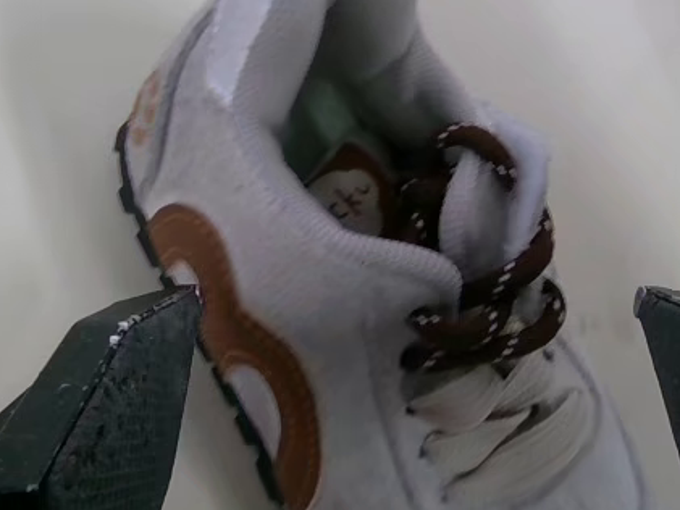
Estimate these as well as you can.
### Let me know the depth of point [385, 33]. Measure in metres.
I'd say 0.117 metres.

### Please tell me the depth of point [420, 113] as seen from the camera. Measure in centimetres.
12.6 centimetres, roughly.

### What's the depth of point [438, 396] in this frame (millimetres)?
That's 116 millimetres.

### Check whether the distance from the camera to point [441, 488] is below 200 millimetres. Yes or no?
Yes.

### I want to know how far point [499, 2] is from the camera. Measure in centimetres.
21.8 centimetres from the camera.

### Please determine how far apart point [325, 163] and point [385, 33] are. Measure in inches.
Best guess: 1.1 inches.

